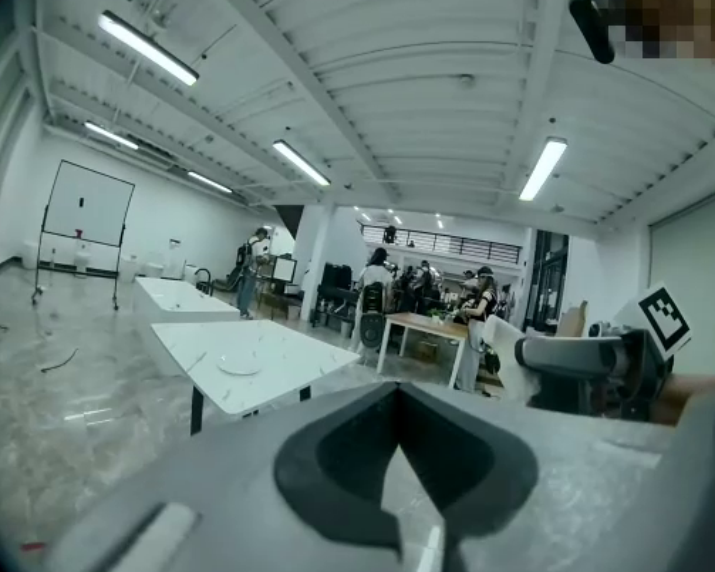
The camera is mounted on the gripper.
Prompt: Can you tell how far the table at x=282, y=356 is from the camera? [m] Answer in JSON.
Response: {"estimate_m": 0.89}

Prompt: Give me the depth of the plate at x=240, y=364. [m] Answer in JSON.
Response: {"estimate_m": 0.72}

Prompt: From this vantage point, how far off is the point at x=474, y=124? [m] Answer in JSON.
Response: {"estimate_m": 1.64}

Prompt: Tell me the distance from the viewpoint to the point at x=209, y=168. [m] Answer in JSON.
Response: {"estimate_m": 4.01}

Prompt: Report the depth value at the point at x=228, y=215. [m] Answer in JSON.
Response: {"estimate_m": 5.44}

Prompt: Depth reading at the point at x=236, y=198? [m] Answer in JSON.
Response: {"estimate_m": 5.16}

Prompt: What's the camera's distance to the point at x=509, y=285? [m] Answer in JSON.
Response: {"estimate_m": 5.49}

